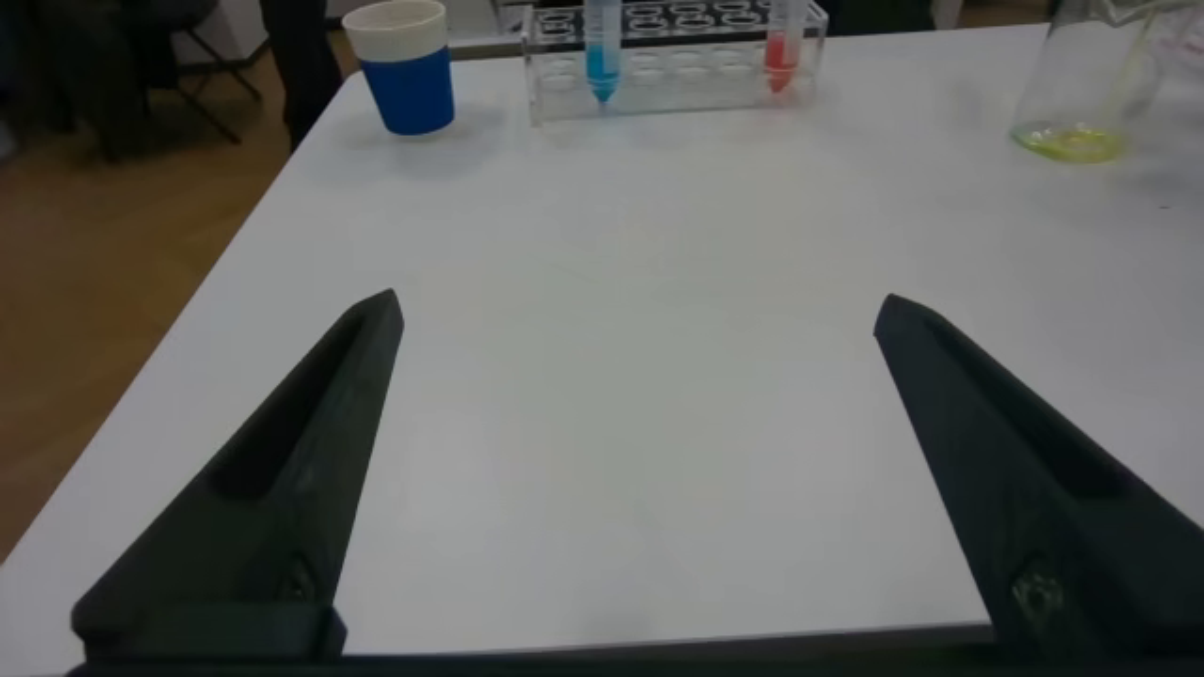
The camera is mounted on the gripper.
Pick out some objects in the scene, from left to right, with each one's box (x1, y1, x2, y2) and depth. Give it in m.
1. blue and white cup: [342, 0, 455, 135]; 0.443 m
2. clear test tube rack: [521, 0, 828, 126]; 0.507 m
3. tube with blue liquid: [583, 0, 623, 103]; 0.475 m
4. tube with red liquid: [764, 0, 809, 92]; 0.478 m
5. glass beaker: [1010, 0, 1202, 164]; 0.386 m

